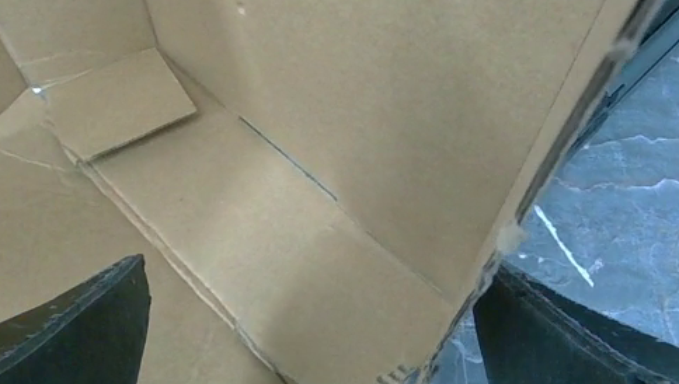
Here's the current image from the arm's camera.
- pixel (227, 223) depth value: 0.221 m.
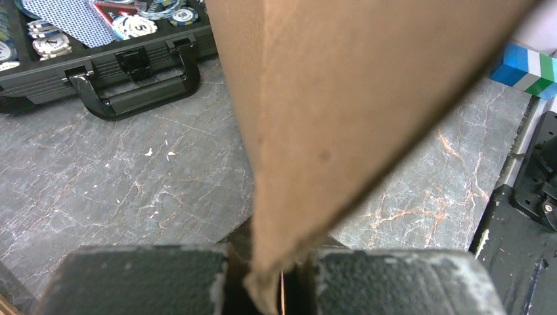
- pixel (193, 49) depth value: 0.364 m.
